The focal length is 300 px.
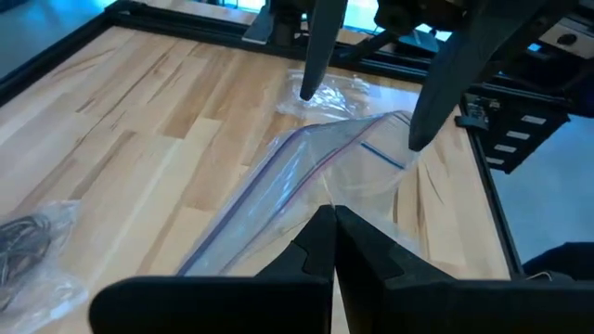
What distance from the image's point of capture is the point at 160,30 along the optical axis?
0.631 metres

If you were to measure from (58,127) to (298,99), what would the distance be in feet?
1.209

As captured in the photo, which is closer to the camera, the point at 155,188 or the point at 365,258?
the point at 365,258

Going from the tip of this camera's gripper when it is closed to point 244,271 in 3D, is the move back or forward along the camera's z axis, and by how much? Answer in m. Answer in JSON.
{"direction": "forward", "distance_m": 0.214}

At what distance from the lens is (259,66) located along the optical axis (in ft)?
1.948

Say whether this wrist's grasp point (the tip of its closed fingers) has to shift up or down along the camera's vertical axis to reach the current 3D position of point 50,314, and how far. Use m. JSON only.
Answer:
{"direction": "down", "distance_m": 0.109}

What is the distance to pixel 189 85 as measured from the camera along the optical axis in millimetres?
529

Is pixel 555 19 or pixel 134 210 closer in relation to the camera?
pixel 555 19

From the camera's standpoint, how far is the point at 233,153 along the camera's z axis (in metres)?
0.435

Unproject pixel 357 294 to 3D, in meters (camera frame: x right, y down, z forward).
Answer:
(0.013, 0.028, 0.068)

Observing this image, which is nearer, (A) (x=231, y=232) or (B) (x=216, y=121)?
(A) (x=231, y=232)

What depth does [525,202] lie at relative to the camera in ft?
4.721

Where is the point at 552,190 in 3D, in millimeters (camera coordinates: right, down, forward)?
(1289, 105, 1514)

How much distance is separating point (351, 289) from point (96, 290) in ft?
1.058

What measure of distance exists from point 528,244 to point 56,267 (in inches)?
62.50

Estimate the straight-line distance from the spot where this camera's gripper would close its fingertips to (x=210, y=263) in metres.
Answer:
0.255

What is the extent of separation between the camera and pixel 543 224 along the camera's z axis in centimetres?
136.2

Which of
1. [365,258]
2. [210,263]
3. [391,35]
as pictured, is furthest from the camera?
[391,35]

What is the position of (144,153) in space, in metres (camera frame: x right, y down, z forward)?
(-0.217, -0.023, 0.417)

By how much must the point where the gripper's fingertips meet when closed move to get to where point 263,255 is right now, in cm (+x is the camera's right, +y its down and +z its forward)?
(-5.1, 7.7, 22.9)

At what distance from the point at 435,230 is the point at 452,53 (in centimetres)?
31.7

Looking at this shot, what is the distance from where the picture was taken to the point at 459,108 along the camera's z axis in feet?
1.896

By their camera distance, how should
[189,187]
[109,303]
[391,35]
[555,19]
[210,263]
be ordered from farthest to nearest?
[391,35], [189,187], [210,263], [555,19], [109,303]

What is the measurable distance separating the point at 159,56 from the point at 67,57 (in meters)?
0.157

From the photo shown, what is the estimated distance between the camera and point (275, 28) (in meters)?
0.600

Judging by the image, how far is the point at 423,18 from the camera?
15.3 cm

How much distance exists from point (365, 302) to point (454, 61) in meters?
0.093
